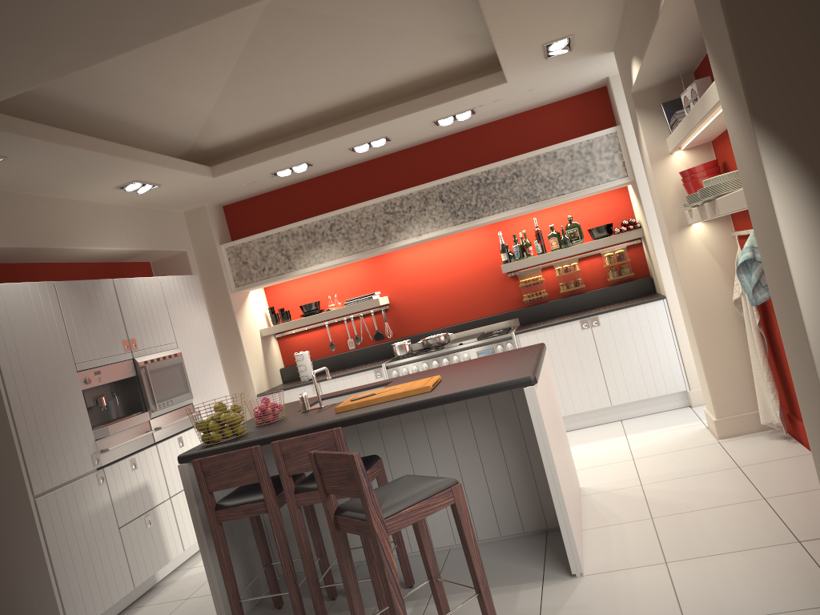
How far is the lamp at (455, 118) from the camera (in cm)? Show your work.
Edges: (436, 125), (474, 112)
True span ≈ 35.3 cm
Apparent span = √((474 - 436)² + (125 - 112)²) = 40 px
Focal length ≈ 710 px
Distance from the camera = focal length · true span / apparent span = 710 · 35.3 / 40 = 626.6 cm
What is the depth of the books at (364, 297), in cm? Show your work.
Edges: (344, 303), (380, 294)
True span ≈ 38.7 cm
Apparent span = √((380 - 344)² + (303 - 294)²) = 37 px
Distance from the camera = focal length · true span / apparent span = 710 · 38.7 / 37 = 742.6 cm
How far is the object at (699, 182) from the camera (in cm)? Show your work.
Edges: (683, 183), (720, 174)
True span ≈ 26.2 cm
Apparent span = √((720 - 683)² + (183 - 174)²) = 38 px
Distance from the camera = focal length · true span / apparent span = 710 · 26.2 / 38 = 489.5 cm
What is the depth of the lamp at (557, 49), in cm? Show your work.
Edges: (544, 51), (571, 43)
True span ≈ 19.5 cm
Apparent span = √((571 - 544)² + (51 - 43)²) = 28 px
Distance from the camera = focal length · true span / apparent span = 710 · 19.5 / 28 = 494.5 cm
